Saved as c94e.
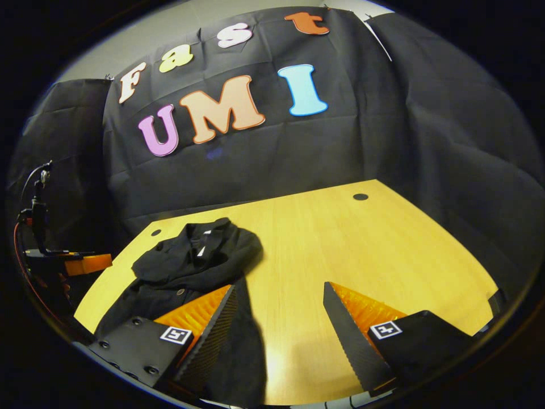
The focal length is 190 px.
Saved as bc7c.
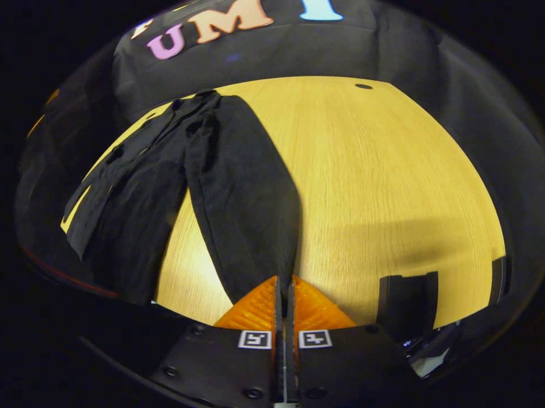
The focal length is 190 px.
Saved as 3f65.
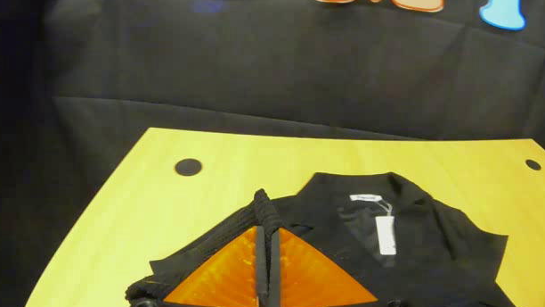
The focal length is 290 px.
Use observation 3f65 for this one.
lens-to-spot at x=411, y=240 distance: 34.5 centimetres
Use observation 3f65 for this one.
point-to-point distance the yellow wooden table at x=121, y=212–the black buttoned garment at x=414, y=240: 42.5 centimetres
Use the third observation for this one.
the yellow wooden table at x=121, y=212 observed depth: 38.0 centimetres
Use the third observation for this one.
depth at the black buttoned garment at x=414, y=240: 34.6 centimetres
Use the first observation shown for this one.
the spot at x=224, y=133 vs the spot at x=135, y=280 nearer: The spot at x=135, y=280
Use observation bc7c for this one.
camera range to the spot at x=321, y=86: 45.3 centimetres
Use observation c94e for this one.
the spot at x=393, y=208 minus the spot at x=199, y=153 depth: -36.3 centimetres
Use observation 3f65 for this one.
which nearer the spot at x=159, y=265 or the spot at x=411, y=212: The spot at x=159, y=265
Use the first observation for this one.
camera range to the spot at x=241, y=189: 87.4 centimetres
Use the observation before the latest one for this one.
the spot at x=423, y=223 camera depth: 16.4 centimetres
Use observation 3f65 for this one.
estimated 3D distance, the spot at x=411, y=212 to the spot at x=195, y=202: 32.4 centimetres
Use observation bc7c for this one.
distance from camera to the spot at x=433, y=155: 22.1 centimetres
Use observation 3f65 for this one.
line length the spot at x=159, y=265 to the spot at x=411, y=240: 32.7 centimetres
